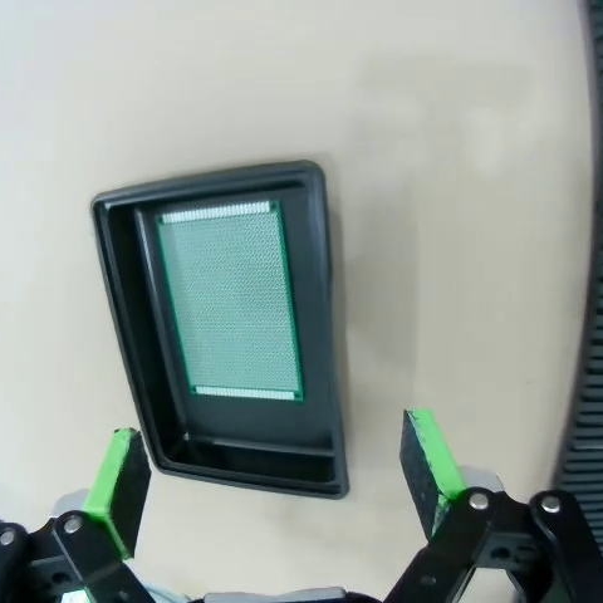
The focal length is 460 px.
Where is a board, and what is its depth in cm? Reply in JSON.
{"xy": [226, 303], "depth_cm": 26.7}
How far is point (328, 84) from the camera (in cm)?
20.9
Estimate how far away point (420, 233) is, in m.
0.221
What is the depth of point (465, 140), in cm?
19.9
